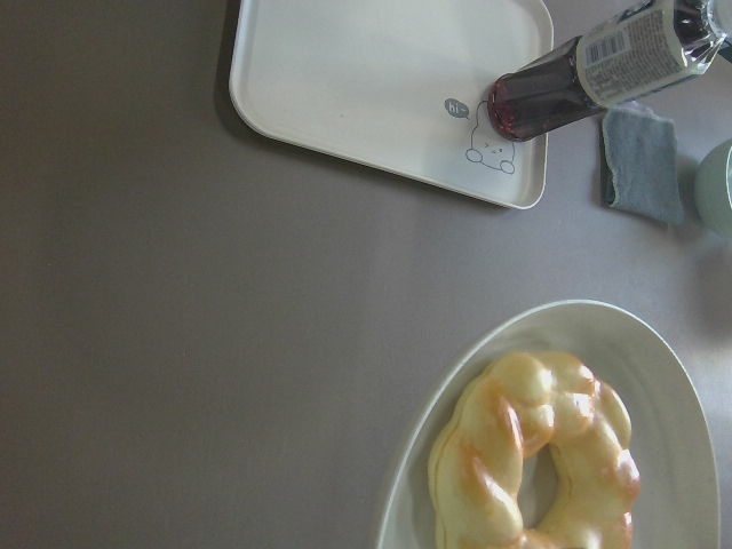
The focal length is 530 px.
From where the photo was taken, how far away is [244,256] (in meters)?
0.371

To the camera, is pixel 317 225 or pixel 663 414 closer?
pixel 663 414

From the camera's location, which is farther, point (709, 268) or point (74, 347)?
point (709, 268)

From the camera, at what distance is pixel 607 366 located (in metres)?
0.217

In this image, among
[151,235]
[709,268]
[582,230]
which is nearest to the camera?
[151,235]

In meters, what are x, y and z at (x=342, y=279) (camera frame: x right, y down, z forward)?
(-0.018, 0.002, 0.409)

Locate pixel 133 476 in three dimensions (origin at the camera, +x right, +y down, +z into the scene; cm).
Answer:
(-14.3, 12.2, 32.7)

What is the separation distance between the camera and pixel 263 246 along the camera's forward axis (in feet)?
1.242

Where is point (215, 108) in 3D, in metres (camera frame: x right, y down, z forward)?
(-0.104, -0.117, 0.368)

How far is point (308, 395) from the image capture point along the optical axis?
0.388 meters

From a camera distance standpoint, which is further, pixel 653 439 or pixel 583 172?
pixel 583 172

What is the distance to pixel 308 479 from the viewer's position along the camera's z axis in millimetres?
384

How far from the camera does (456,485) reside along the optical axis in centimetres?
18.3

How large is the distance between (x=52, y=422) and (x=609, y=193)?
0.545m

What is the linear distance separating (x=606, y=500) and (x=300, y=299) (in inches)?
9.65

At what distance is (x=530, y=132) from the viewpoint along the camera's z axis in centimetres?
48.1

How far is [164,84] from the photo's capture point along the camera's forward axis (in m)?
0.351

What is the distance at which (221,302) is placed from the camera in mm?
361

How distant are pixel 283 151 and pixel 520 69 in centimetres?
22.9

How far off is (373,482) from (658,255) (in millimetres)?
431

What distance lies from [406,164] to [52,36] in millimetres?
260

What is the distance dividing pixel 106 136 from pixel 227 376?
0.172 m

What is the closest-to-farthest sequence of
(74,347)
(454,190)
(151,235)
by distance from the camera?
(74,347) < (151,235) < (454,190)
